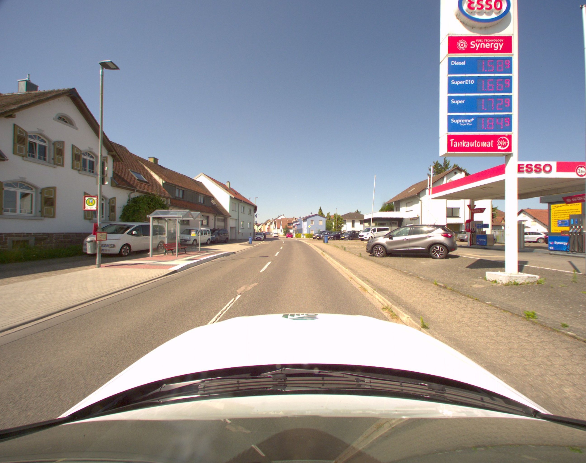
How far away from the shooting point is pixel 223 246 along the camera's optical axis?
2249cm

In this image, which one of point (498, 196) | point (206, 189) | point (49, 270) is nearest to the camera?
point (49, 270)

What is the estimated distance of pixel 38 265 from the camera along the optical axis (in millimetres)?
9099

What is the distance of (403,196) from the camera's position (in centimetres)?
3482

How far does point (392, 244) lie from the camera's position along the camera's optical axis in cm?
1087

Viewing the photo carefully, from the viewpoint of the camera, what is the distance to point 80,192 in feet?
44.5

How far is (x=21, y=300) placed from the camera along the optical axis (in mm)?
4965

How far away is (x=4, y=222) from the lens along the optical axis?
10.3 metres

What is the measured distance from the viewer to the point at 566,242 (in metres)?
11.9

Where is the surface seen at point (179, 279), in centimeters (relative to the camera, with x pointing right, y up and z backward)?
(-404, -167, -754)

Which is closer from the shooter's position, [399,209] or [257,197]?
[399,209]

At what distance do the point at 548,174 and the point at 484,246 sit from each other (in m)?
7.34

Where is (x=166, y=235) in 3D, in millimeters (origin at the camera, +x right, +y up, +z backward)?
(-8237, -307, -13790)

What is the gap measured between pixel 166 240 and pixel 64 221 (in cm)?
548

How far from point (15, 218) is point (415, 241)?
19207mm

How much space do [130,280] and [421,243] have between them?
453 inches

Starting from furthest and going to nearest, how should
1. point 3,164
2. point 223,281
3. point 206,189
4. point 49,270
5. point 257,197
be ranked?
point 257,197 → point 206,189 → point 3,164 → point 49,270 → point 223,281

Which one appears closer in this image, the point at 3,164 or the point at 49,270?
the point at 49,270

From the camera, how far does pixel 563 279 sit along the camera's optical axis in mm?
5200

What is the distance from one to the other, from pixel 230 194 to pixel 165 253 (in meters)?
21.8

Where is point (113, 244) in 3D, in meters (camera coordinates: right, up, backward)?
(-9.87, -0.79, -11.77)

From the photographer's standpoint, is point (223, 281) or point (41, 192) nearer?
point (223, 281)

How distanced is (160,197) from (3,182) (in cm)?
950
